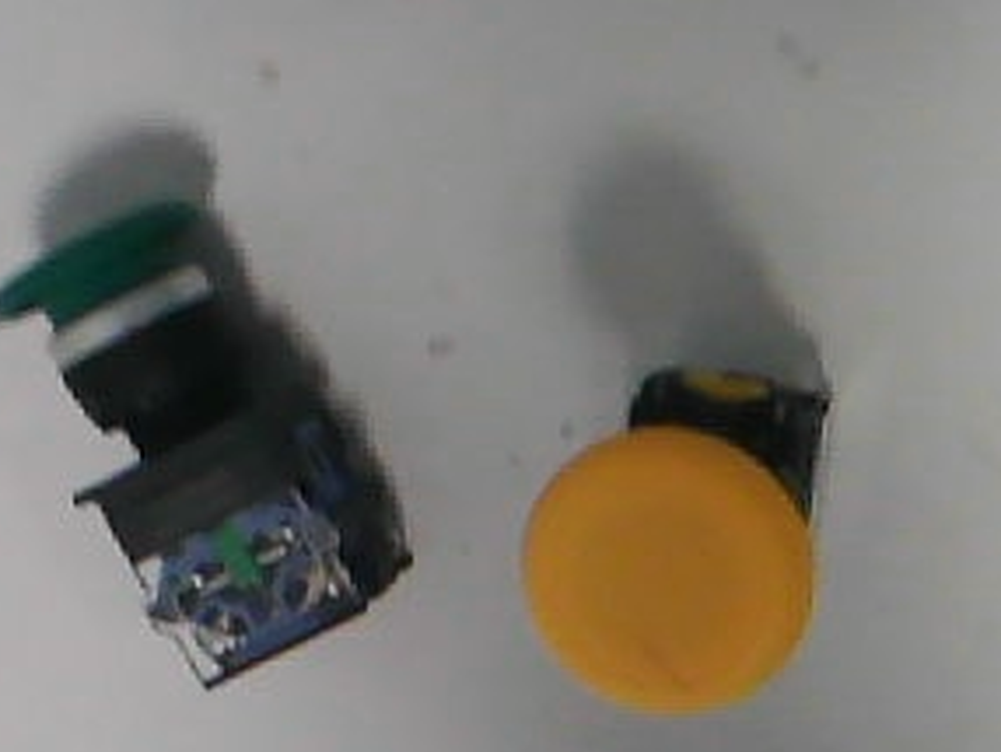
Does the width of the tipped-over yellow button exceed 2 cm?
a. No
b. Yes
b. Yes
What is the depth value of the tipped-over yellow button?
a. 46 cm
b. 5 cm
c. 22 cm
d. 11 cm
c. 22 cm
